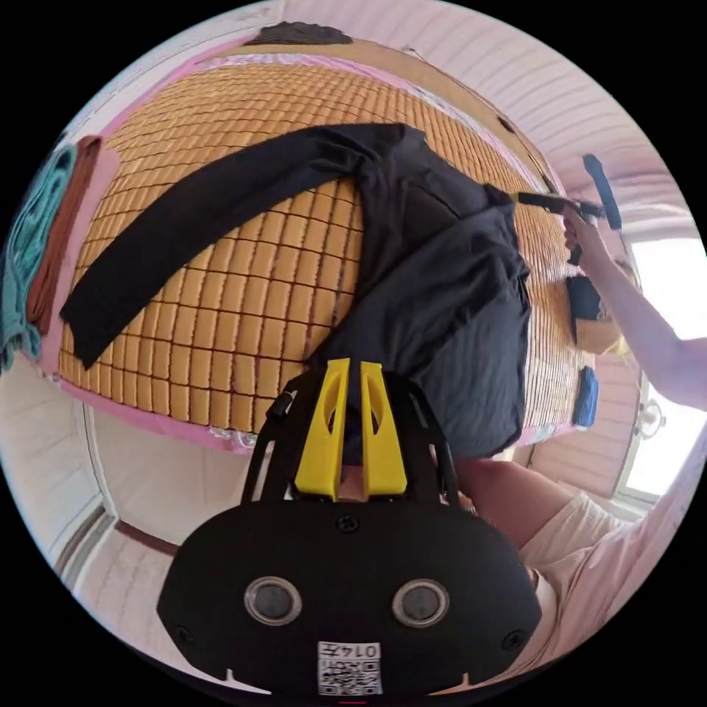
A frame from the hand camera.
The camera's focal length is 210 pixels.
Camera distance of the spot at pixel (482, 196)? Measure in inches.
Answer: Estimated at 12.4 inches.
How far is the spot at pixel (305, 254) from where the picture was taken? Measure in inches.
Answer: Maybe 8.4 inches.
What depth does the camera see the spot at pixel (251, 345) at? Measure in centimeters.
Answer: The spot at pixel (251, 345) sits about 20.2 centimeters away.
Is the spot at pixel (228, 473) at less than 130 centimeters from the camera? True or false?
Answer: True
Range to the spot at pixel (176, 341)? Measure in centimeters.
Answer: Estimated at 17.4 centimeters.
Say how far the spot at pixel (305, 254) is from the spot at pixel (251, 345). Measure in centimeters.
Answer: It comes to 11.8 centimeters.
